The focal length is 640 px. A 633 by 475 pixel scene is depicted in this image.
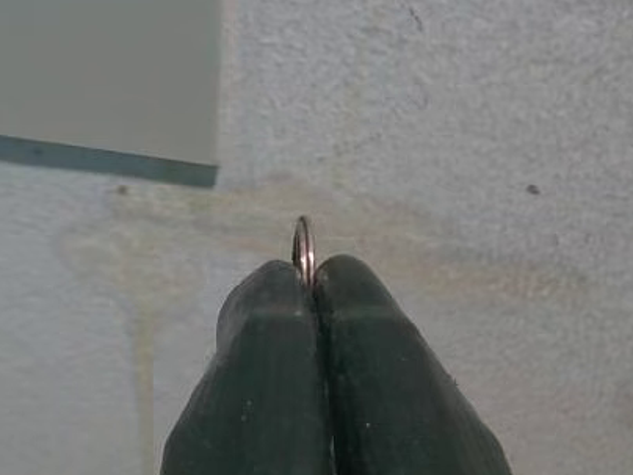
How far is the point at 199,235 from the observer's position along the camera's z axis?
198mm

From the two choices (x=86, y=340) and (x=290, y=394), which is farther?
(x=86, y=340)

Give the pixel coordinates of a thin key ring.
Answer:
(304, 246)

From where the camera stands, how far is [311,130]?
18.6cm

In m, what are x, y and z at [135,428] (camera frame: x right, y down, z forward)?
(-0.071, 0.075, 0.241)

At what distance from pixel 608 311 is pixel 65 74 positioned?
0.564 ft

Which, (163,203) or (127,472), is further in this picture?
(127,472)

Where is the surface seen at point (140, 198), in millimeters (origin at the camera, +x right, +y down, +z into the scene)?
(-56, -12, 198)

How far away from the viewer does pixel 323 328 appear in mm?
78

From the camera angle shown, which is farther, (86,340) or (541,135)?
(86,340)

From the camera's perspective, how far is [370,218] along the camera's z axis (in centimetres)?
19.6

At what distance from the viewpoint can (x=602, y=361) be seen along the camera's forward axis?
0.19 meters

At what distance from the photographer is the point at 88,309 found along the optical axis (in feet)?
0.73

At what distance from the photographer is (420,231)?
19.4 centimetres

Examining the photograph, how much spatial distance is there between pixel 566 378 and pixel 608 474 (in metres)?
0.04

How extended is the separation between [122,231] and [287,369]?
15.0 centimetres

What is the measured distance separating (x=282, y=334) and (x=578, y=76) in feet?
0.43

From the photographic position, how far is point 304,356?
70mm
